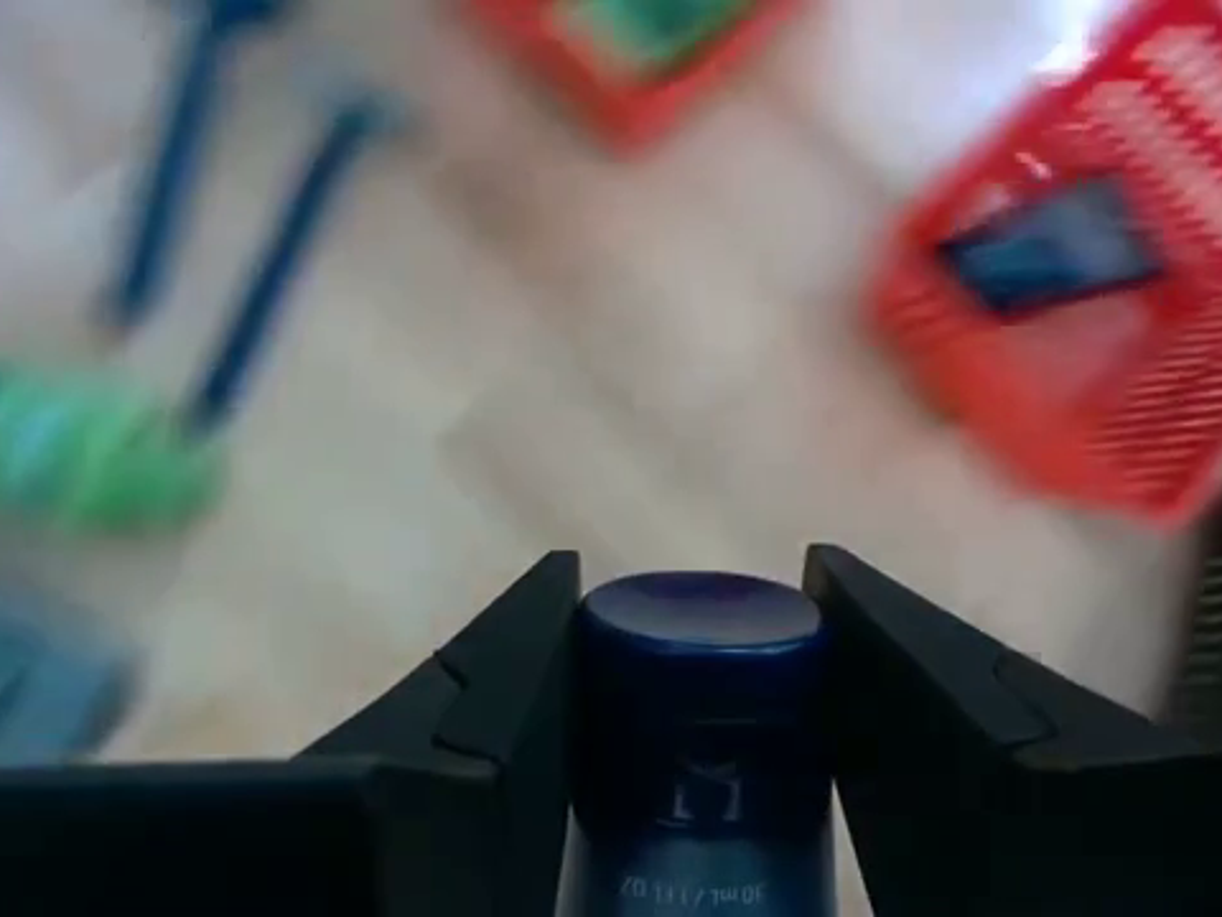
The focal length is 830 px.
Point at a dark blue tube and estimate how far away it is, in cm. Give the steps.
Position in the image: (698, 762)
Opposite edges: (574, 745), (823, 745)
Apparent span = 823 - 574 = 249 px
Physical span ≈ 2.5 cm
Depth = focal length * physical span / apparent span = 830 * 2.5 / 249 = 8.3 cm
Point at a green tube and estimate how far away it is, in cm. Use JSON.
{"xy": [31, 441], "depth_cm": 20.8}
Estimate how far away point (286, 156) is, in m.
0.258
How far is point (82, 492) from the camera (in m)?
0.210
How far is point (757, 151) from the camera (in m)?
0.285
